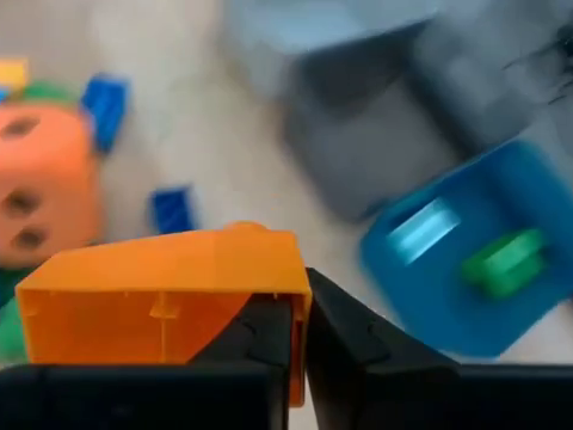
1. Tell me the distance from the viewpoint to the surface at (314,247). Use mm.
approximately 340 millimetres
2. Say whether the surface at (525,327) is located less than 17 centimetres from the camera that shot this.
no
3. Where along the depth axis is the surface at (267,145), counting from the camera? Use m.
approximately 0.368 metres
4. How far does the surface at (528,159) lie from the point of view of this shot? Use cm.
approximately 36.1 centimetres
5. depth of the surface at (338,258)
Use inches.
approximately 13.5 inches
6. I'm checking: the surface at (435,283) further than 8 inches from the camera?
yes
